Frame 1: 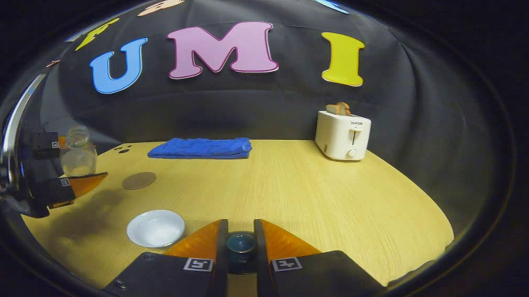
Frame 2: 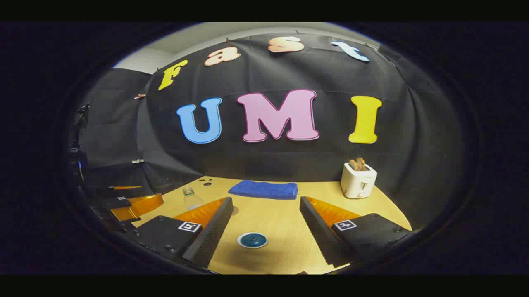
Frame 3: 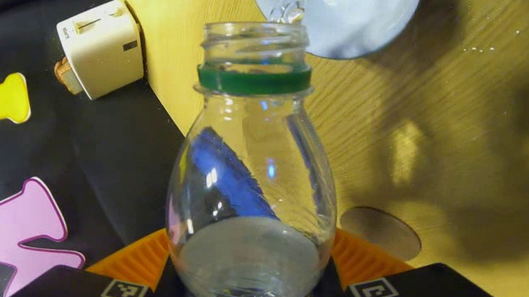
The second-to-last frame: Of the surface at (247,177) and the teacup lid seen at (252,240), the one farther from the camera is the surface at (247,177).
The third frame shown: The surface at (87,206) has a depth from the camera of 0.38 m.
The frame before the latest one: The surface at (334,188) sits 0.67 m from the camera.
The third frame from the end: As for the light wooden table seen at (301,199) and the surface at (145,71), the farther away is the surface at (145,71).
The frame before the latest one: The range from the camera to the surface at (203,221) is 0.09 m.
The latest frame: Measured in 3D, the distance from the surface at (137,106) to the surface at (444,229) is 0.54 m.
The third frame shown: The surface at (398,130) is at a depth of 0.17 m.
